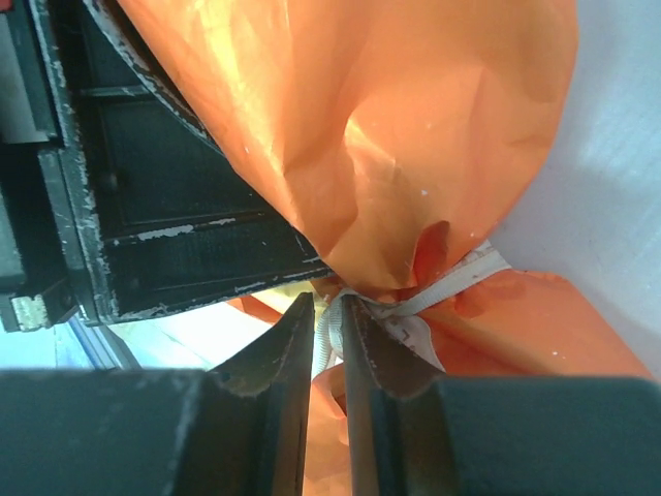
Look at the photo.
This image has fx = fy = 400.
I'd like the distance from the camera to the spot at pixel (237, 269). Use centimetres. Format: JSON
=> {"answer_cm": 12}
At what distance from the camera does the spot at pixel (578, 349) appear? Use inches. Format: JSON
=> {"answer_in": 4}
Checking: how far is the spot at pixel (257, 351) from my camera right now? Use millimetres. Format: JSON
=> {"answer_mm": 89}
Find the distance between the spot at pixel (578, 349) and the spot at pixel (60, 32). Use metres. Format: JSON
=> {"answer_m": 0.16}
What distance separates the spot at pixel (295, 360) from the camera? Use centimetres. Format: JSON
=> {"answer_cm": 9}
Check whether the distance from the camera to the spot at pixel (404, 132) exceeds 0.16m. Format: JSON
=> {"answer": false}
